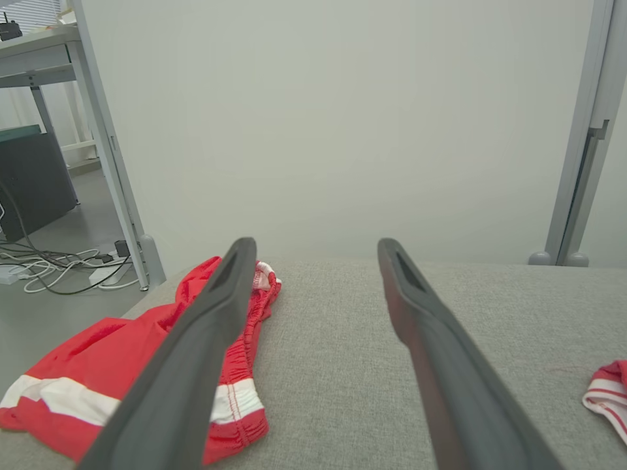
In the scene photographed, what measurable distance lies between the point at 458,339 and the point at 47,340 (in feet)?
3.970

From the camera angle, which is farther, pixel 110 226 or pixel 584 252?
pixel 110 226

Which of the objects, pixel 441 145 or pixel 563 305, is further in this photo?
pixel 441 145

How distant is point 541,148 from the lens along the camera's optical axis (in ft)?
1.824

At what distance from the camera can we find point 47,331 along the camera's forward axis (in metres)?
0.971

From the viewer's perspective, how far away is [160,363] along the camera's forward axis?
6.5 cm

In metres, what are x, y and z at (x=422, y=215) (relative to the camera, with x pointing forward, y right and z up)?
(0.667, 0.232, 0.042)

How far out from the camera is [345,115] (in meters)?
0.621

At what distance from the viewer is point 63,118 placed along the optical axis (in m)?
2.971

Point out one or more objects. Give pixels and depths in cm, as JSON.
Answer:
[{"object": "dark computer case", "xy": [20, 183], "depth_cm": 156.2}]

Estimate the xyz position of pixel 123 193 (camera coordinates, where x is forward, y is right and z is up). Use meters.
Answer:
(0.939, -0.547, 0.120)

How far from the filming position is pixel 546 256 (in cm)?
63.1

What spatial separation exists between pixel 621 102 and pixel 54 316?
1522 mm

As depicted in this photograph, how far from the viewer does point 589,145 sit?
21.26 inches

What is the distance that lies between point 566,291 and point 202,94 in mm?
712

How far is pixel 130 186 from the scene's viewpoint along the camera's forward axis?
2.743ft

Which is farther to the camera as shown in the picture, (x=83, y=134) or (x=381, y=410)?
(x=83, y=134)

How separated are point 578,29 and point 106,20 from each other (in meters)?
0.891
